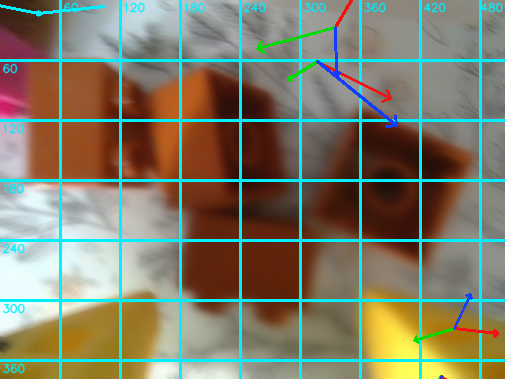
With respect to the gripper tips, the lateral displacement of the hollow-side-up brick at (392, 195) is 1.5 inches to the right.
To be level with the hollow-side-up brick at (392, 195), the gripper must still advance 0.3 inches.
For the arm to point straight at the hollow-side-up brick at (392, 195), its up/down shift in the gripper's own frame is 1.3 inches up.
